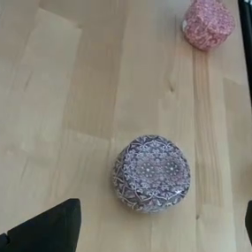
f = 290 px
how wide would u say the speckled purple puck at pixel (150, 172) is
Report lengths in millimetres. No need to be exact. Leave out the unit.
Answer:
67
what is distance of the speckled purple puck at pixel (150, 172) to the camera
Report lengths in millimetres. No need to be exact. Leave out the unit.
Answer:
231
